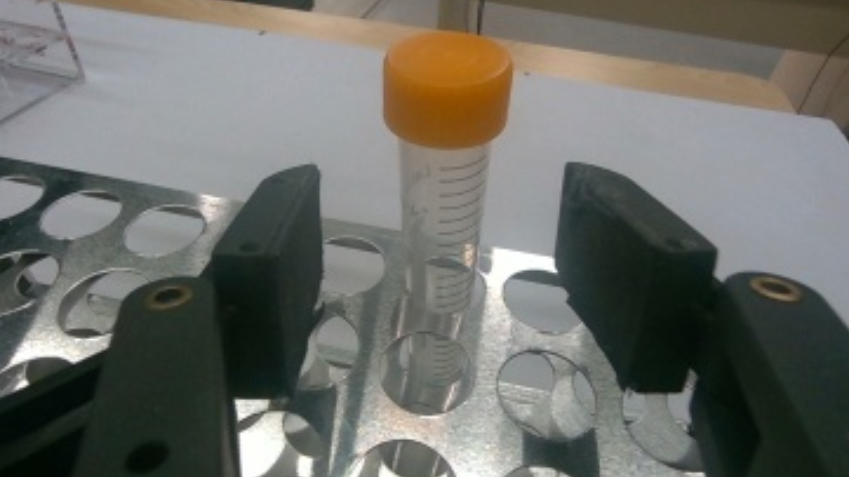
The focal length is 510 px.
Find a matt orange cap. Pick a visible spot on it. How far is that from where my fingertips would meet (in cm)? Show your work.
Where the fingertips would meet: at (444, 238), depth ≈ 11.2 cm
Matt orange cap: at (448, 88), depth ≈ 7.5 cm
Forward = object depth − fingertip depth = 7.5 − 11.2 = -3.7 cm
Right of the fingertips ≈ -0.2 cm
Down from the fingertips ≈ -2.4 cm
Straight-line distance = √(forward² + right² + down²) = √((-3.7)² + (-0.2)² + (-2.4)²) = 4.4 cm
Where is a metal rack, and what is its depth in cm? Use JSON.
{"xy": [59, 280], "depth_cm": 11.2}
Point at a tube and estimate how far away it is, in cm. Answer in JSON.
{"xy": [445, 233], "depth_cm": 9.7}
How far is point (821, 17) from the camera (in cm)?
122.3
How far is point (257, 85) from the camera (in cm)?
33.0
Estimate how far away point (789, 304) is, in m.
0.07
